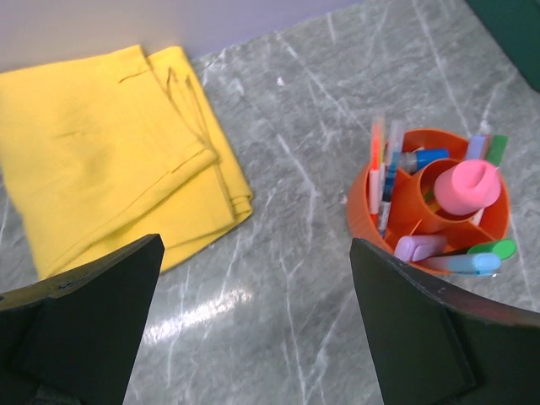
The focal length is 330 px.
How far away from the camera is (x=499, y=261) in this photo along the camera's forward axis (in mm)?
261

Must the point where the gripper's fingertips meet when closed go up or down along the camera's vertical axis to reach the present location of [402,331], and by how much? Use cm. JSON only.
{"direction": "down", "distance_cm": 1.8}

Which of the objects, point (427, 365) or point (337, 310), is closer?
point (427, 365)

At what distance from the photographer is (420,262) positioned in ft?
1.035

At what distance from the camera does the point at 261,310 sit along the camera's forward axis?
38.1 centimetres

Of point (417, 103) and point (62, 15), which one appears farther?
point (417, 103)

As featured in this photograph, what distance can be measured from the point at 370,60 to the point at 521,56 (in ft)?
0.702

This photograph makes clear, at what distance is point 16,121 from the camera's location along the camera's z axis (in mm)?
389

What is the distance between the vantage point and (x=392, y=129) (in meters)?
0.315

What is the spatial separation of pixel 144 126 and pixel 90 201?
11.3 cm

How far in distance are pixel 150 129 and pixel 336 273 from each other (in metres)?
0.290

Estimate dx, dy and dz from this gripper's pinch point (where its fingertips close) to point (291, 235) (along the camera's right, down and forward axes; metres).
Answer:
(0.034, 0.021, 0.259)

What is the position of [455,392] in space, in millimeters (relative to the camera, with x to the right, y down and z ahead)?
(40, 40, 70)

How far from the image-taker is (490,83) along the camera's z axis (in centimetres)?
48.1

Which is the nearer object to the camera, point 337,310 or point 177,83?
point 337,310

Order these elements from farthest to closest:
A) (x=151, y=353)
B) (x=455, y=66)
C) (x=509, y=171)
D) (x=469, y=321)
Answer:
1. (x=455, y=66)
2. (x=509, y=171)
3. (x=151, y=353)
4. (x=469, y=321)

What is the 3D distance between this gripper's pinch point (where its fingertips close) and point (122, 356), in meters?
0.067

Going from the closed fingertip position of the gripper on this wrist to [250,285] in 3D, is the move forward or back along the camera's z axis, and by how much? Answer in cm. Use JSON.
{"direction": "forward", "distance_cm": 24.0}

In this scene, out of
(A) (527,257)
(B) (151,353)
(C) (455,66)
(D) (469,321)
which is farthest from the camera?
(C) (455,66)

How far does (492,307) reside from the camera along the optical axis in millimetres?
75

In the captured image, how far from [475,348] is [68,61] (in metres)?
0.514

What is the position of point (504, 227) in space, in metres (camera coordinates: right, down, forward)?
(0.232, 0.022, 0.322)

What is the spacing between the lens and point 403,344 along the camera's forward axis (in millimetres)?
92

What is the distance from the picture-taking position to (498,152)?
321mm

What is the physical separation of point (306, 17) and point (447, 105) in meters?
0.251

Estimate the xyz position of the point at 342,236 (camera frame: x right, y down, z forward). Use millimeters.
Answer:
(90, 40, 409)

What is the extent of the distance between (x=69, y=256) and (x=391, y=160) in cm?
35.4
